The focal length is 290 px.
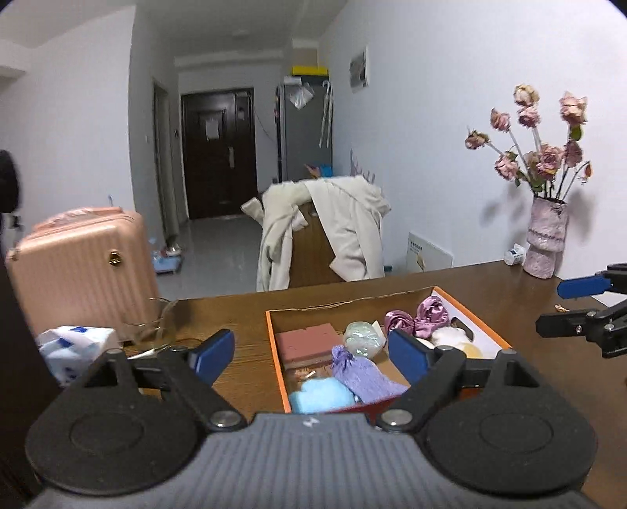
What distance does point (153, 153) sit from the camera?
2844 mm

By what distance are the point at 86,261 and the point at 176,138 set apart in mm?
4244

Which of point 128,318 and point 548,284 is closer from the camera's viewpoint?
point 128,318

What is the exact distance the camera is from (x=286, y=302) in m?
0.64

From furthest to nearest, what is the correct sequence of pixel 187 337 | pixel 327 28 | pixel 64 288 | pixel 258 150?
1. pixel 258 150
2. pixel 327 28
3. pixel 187 337
4. pixel 64 288

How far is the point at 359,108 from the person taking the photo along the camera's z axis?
2.14m

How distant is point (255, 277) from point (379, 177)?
1.34m

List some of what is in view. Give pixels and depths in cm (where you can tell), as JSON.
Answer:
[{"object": "orange-rimmed cardboard box", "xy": [274, 345]}, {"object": "lavender sachet", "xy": [365, 374], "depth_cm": 36.2}, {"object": "mauve satin scrunchie", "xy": [421, 317], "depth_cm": 49.1}, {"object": "pink suitcase", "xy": [82, 266], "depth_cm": 38.2}, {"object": "tissue pack", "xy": [75, 349], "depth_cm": 32.0}, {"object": "pink block", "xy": [310, 343], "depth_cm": 45.0}]

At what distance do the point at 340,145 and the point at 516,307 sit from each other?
249.9cm

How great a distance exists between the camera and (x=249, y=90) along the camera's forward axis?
3.98 m

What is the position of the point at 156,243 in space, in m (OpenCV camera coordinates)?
(-1.720, -0.206, 2.901)

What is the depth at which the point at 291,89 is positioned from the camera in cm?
262.3

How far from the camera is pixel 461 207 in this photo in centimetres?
118.9

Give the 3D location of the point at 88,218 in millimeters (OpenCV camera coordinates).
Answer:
(-403, -78, 410)

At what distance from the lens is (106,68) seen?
1.69 meters

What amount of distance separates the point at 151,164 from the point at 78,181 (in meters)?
0.94

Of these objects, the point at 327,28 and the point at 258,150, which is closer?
the point at 327,28

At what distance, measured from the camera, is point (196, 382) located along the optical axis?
2.95 inches
